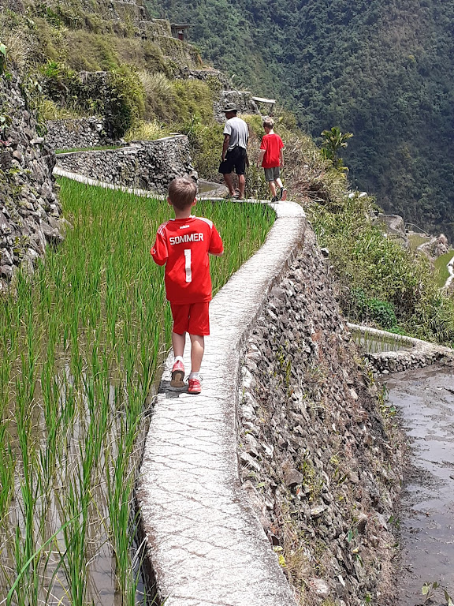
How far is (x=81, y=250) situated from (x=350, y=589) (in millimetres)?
3372

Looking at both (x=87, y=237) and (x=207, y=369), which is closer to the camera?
(x=207, y=369)

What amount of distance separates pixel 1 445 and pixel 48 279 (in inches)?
109

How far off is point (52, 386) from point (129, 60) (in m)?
29.0

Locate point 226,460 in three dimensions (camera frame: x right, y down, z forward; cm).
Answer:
(0, 68, 308)

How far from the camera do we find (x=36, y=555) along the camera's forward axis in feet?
6.66

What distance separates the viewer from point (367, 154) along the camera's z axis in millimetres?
75500

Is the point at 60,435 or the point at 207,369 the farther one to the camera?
the point at 207,369

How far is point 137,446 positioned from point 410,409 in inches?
370

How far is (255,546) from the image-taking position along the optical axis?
246 cm

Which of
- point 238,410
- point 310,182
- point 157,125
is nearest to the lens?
point 238,410

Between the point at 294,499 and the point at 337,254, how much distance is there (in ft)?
38.5

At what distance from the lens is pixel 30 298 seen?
4621mm

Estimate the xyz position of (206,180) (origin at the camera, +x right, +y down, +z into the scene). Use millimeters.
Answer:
(-605, -3552, 20547)

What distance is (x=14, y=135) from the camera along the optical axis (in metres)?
6.71

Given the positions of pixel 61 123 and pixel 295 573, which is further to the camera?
pixel 61 123

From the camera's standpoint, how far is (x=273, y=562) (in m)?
2.38

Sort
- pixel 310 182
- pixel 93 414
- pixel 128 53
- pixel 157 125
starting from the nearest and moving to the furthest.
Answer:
pixel 93 414, pixel 310 182, pixel 157 125, pixel 128 53

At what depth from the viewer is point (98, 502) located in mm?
2785

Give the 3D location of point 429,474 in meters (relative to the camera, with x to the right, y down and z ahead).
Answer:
(2.64, 2.23, 9.21)

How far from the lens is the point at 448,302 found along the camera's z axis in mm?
19422

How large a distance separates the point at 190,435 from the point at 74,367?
0.76m

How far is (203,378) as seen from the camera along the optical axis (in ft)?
13.4
